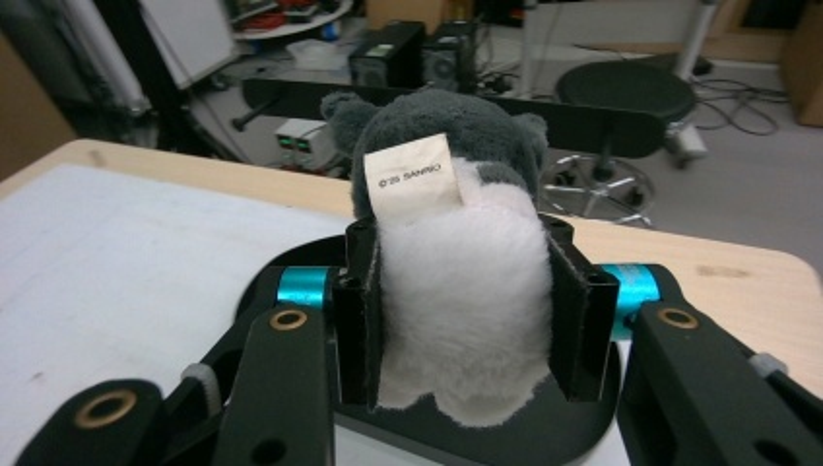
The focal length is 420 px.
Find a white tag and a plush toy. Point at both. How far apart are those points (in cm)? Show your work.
White tag: pixel (410, 171), depth ≈ 9.5 cm
Plush toy: pixel (464, 266), depth ≈ 8.5 cm
Difference in the image plane ≈ 2.3 cm
Depth difference = 9.5 - 8.5 = 1.0 cm
Straight-line distance = √(difference in the image plane² + depth difference²) = √(2.3² + 1.0²) = 2.5 cm
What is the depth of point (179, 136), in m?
1.43
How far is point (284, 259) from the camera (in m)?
0.38
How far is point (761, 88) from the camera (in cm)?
184.4
